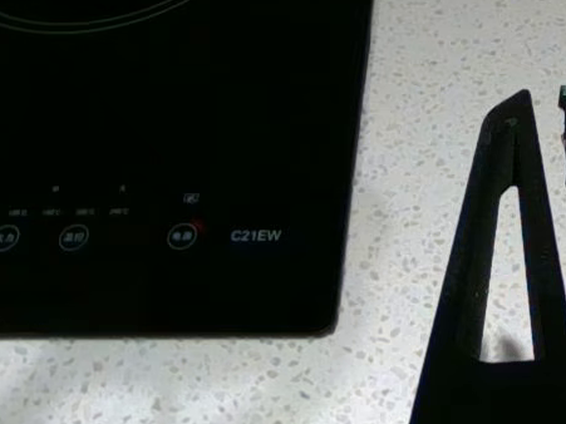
distance camera to the point at (354, 260) = 337 millimeters
the point at (341, 138) observed depth = 363 millimeters
camera range to the point at (240, 374) = 326 millimeters
the point at (437, 114) distance to camera = 361 millimeters
the point at (242, 394) z-depth = 323 millimeters
